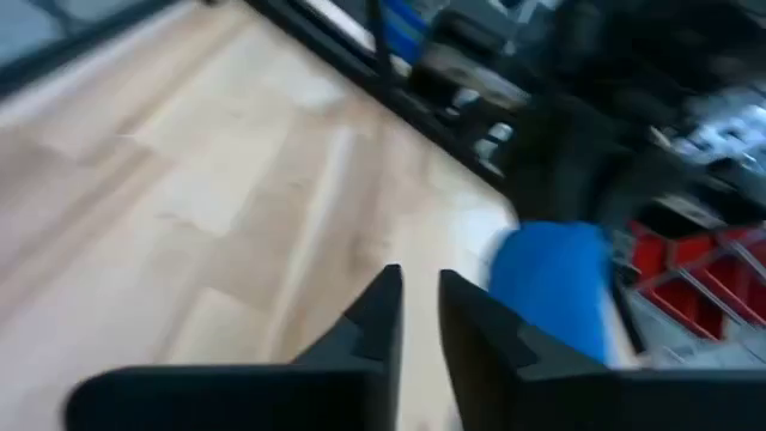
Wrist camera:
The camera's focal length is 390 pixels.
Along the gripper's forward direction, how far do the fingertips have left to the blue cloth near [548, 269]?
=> 1.8 centimeters.
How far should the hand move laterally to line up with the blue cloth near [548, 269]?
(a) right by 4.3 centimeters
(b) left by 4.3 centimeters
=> (a) right by 4.3 centimeters
